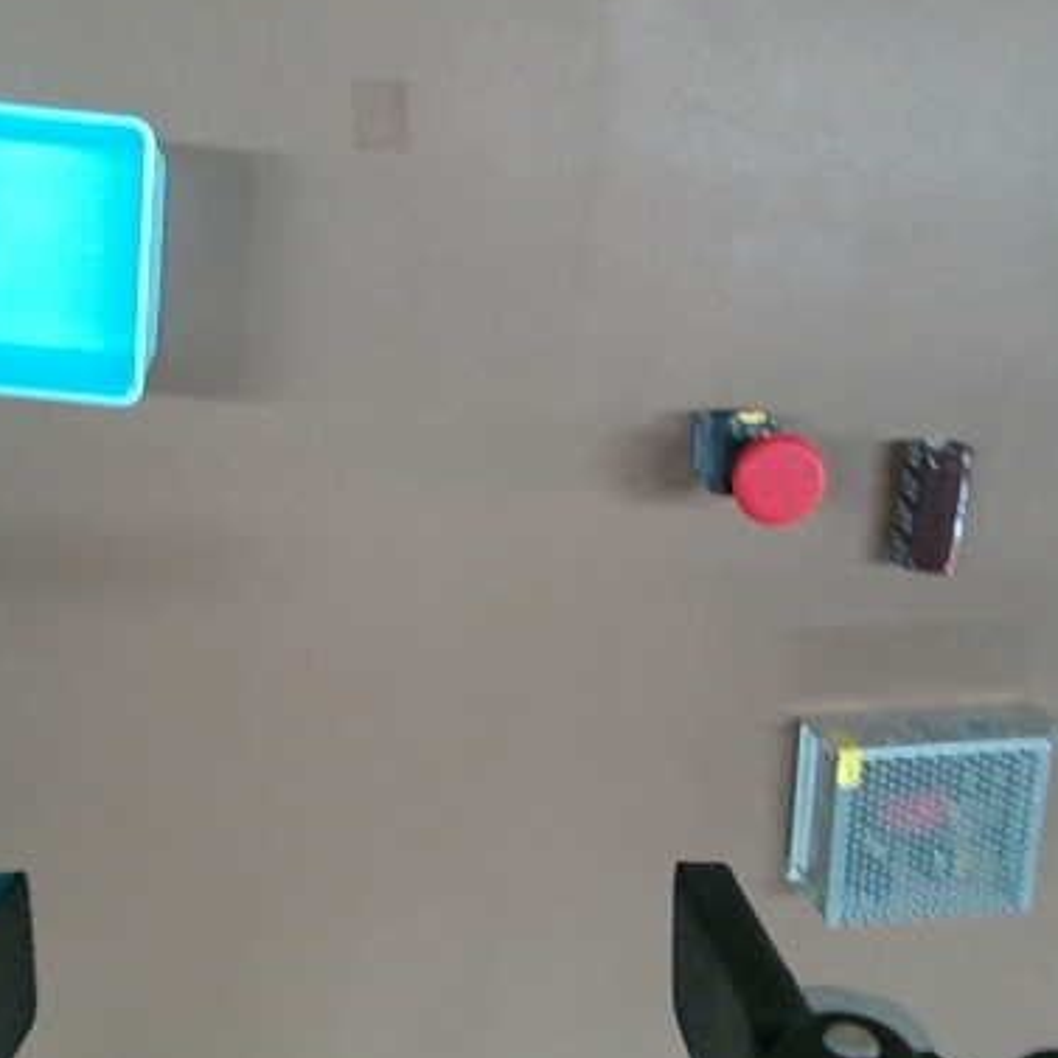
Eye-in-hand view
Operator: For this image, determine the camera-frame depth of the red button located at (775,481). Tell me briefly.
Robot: Looks like 44.4 centimetres.
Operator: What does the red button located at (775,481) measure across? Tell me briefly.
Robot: roughly 3.8 centimetres
